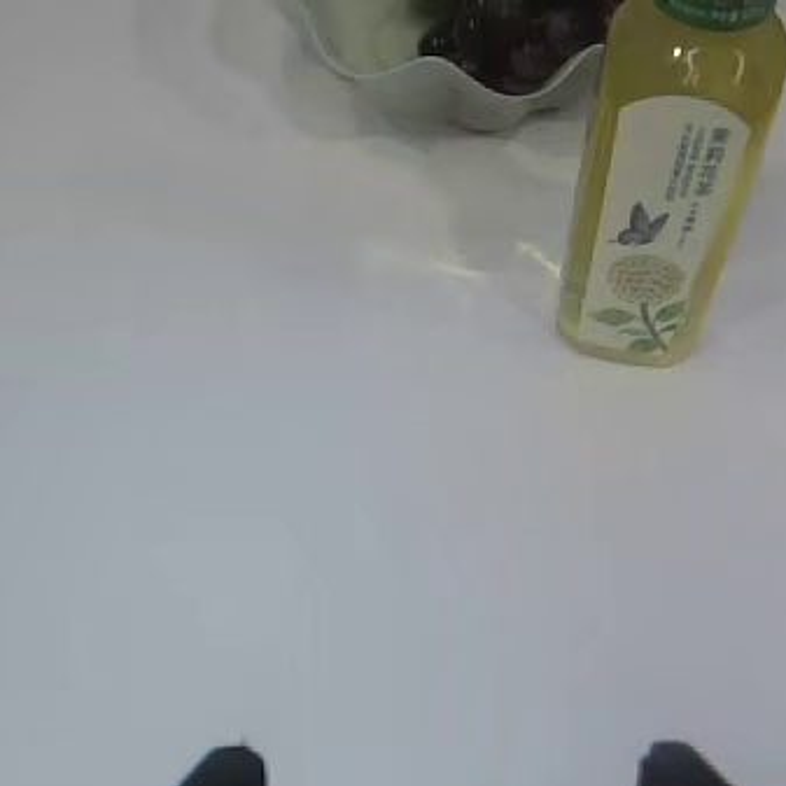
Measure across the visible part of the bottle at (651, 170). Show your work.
Real span ≈ 5.8 cm
Edge pixels: (584, 155), (750, 194)
Span in pixels = √((750 - 584)² + (194 - 155)²) = 171 px
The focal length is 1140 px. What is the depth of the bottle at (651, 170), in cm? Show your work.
Distance = focal length · real span / span in pixels = 1140 · 5.8 / 171 = 38.7 cm
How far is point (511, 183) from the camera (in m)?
0.530
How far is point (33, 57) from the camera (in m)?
0.560
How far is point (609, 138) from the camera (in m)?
0.381
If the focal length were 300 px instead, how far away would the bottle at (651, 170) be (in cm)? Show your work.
Distance = focal length · real span / span in pixels = 300 · 5.8 / 171 = 10.2 cm
